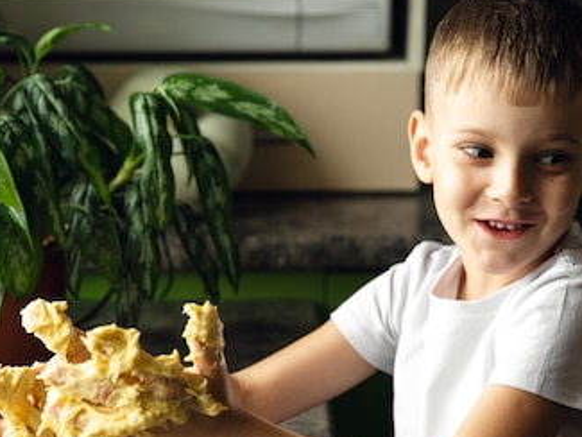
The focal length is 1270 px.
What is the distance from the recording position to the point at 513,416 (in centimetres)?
105

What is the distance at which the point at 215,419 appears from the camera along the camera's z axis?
95cm

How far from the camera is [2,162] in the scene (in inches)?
46.5

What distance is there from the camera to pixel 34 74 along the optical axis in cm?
138

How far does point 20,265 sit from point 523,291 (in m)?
0.48

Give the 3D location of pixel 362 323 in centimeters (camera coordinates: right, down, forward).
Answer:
(8, 11, 134)

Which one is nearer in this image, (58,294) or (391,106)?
(58,294)

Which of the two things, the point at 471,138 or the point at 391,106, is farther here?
the point at 391,106

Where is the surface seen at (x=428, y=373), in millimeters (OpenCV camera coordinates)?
(133, 149, 1220)

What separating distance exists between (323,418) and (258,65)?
86 centimetres

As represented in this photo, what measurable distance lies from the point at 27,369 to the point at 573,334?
46 centimetres

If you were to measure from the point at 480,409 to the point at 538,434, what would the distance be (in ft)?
0.17

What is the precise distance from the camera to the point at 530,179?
3.61 feet

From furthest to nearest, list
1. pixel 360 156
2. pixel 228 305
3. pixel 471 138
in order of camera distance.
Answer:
pixel 360 156 → pixel 228 305 → pixel 471 138

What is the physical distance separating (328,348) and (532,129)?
0.38 meters

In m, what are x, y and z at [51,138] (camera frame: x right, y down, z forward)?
(-0.24, -0.08, 1.31)

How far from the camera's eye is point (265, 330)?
1665mm

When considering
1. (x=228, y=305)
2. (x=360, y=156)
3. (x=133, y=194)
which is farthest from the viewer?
(x=360, y=156)

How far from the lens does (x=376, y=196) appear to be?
83.1 inches

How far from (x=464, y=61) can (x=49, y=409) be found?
0.46m

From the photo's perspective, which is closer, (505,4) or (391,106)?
(505,4)

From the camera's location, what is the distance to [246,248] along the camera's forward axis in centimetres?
182

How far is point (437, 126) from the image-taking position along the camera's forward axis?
45.4 inches
